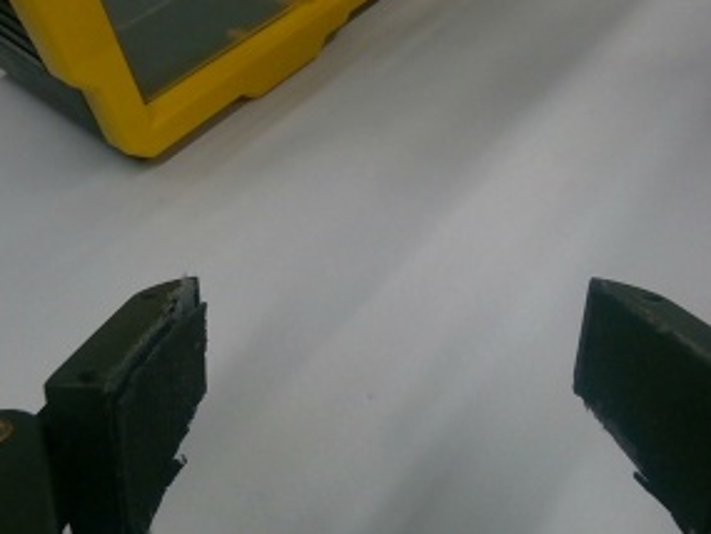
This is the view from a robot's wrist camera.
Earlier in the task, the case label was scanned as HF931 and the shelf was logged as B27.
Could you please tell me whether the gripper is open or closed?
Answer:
The gripper is open.
Find how much deeper the point at (689,258) is than the point at (315,492) in this image.
Answer:
47 mm
Tell me the distance from the viewpoint to the point at (599,13).
Answer:
329 mm
Range to the spot at pixel (128,53)?
Answer:
227 mm
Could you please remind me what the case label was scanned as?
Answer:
HF931
Quick one: the point at (372,225) nearer the lens than the point at (372,502)?
Answer:
No
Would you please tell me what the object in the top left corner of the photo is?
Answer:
It appears to be a yellow-framed case or box with a dark, see-through-looking panel.
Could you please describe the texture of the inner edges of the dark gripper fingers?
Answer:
Rough and ragged
